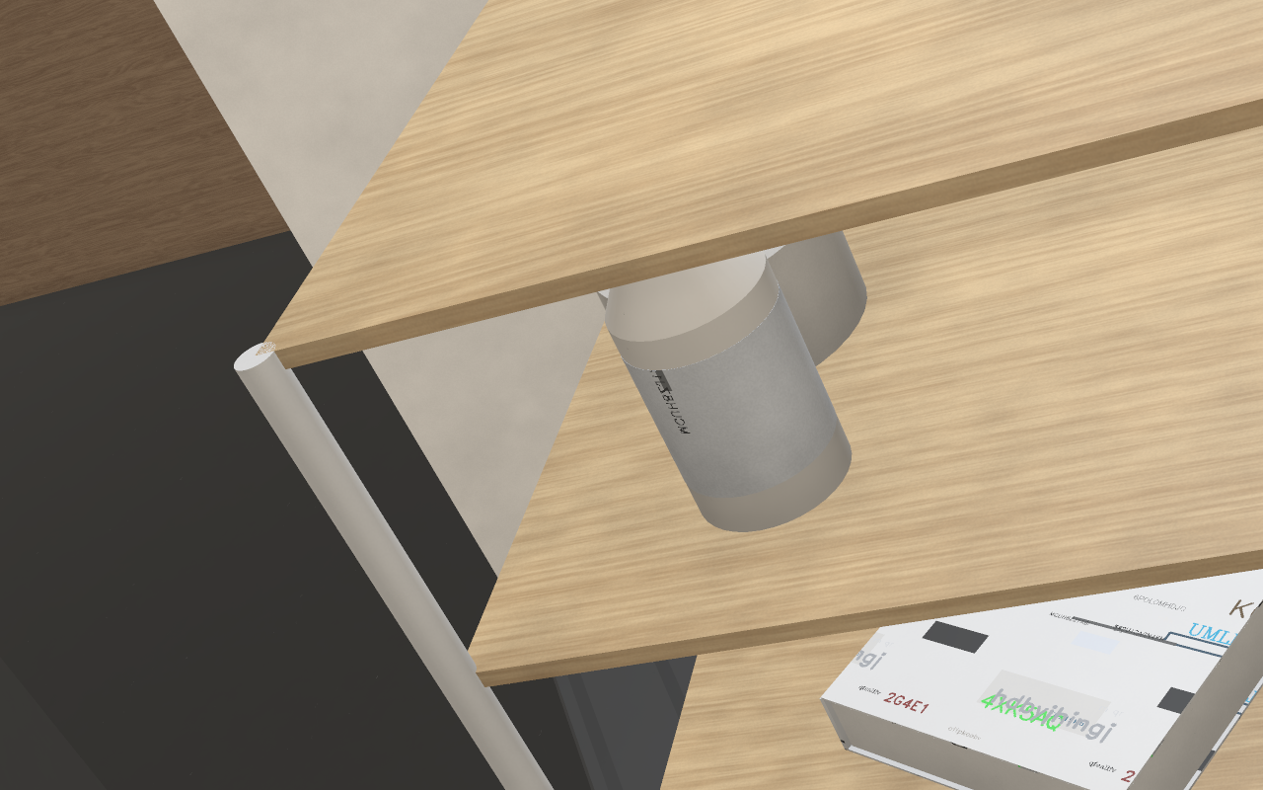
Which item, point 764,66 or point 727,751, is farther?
point 727,751

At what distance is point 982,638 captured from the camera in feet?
2.181

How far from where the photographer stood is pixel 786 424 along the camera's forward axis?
0.575 meters

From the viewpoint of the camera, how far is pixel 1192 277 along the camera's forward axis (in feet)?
1.990

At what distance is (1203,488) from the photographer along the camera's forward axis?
1.710ft

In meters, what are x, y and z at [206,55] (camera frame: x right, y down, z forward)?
(-0.220, -0.175, 0.943)

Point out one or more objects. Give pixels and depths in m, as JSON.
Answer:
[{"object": "bottle", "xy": [731, 391], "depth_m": 0.564}]

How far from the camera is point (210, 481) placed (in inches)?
126.52

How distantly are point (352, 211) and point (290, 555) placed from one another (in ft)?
7.739

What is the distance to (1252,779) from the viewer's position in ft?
1.971

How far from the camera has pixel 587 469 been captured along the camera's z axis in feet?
2.187

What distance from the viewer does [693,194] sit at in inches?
19.61

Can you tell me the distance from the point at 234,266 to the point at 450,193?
354.4 cm

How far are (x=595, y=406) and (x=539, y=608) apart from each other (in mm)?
115

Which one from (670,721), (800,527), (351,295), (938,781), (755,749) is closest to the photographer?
(351,295)

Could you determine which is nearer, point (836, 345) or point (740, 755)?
point (836, 345)

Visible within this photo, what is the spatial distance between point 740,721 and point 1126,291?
0.234 metres

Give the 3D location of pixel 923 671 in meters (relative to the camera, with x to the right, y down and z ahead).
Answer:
(0.106, 0.101, 0.664)
